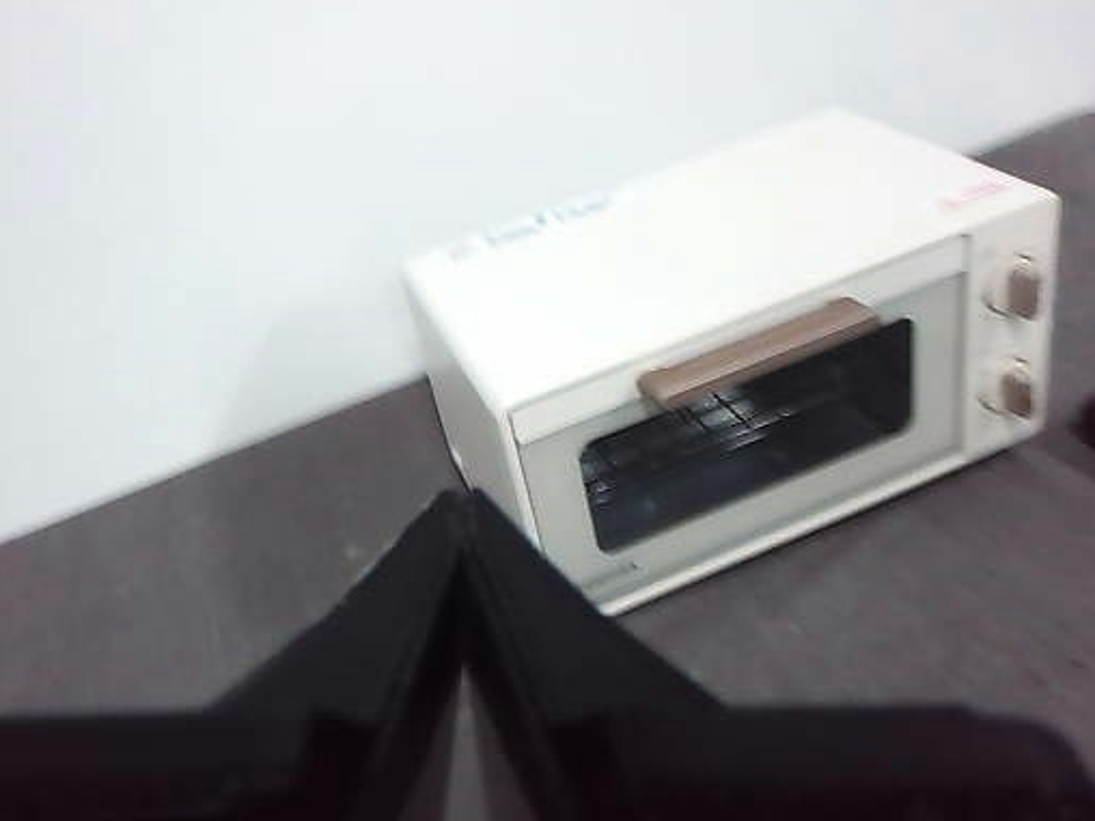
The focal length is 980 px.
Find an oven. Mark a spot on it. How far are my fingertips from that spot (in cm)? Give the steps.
Where the fingertips would meet: pixel (468, 560), depth ≈ 12.3 cm
Oven: pixel (746, 356), depth ≈ 52.0 cm
Forward = object depth − fingertip depth = 52.0 − 12.3 = 39.7 cm
Right of the fingertips ≈ 15.1 cm
Down from the fingertips ≈ -1.3 cm
Straight-line distance = √(forward² + right² + down²) = √(39.7² + 15.1² + (-1.3)²) = 42.5 cm
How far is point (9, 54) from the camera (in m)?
0.705
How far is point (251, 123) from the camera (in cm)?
77.7
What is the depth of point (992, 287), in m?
0.577
